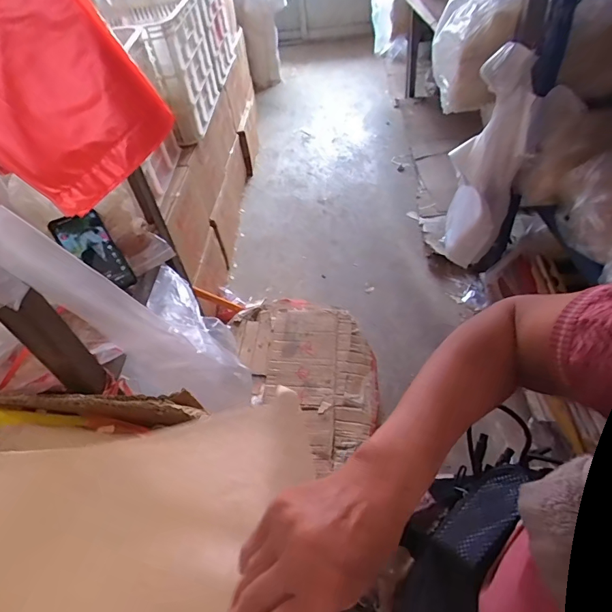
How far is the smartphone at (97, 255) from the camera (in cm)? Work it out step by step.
Edges: (77, 216), (122, 289)
True span parallel to the image plane: about 14.0 cm
Span in pixels = sqrt((122 - 77)^2 + (289 - 216)^2) = 86 px
Focal length: about 420 px
Depth = focal length * true span / span in pixels = 420 * 14.0 / 86 = 68.4 cm
